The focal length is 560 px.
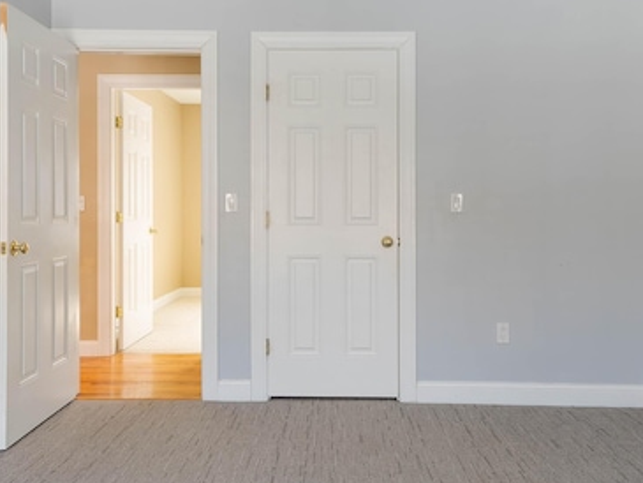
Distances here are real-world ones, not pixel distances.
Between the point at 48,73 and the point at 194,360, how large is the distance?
7.55 feet

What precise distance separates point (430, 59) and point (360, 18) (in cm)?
47

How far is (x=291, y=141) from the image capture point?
10.7 feet

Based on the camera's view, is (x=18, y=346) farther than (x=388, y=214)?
No

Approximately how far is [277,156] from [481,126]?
1.20 m

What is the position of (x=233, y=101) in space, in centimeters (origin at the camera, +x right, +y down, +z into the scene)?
(-51, -82, 322)

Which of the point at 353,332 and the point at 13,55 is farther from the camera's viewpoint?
the point at 353,332

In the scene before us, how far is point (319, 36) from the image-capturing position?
3.19m

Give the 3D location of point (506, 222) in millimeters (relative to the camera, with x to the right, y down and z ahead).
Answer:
(1069, -111, 3174)

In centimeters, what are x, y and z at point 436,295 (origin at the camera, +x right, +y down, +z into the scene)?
(67, 31, 323)

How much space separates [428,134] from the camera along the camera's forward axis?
3.18 metres

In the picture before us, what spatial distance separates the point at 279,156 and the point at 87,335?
231cm

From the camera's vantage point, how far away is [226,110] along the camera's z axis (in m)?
3.22

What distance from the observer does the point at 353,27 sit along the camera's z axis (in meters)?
3.18

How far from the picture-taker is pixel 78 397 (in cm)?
339

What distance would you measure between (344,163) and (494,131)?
883mm

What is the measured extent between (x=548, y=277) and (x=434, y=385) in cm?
91

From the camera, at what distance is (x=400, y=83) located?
126 inches

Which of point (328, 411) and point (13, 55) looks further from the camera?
point (328, 411)

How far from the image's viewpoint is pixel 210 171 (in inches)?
127

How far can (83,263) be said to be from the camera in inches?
172
